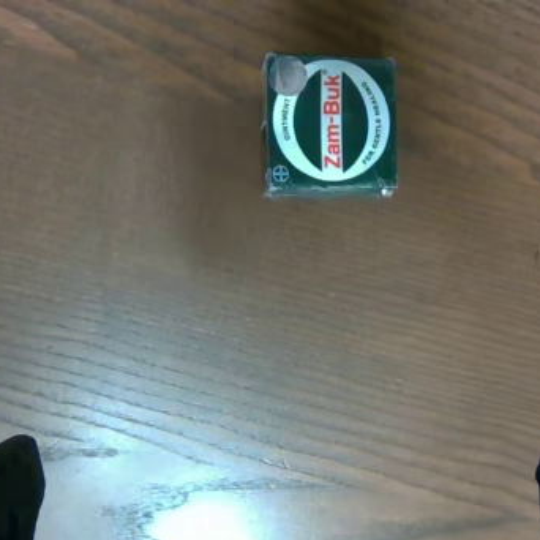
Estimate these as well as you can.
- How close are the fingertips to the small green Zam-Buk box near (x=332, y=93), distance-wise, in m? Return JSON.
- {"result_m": 0.189}
